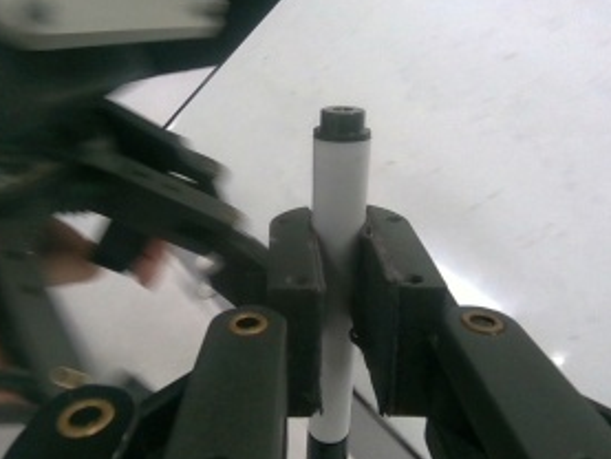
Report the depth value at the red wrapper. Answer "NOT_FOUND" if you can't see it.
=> NOT_FOUND
Find the depth of pixel (433, 221).
=> Around 24.8 centimetres.
Point to a white marker. Answer "NOT_FOUND" if you can't see it.
=> (338, 193)
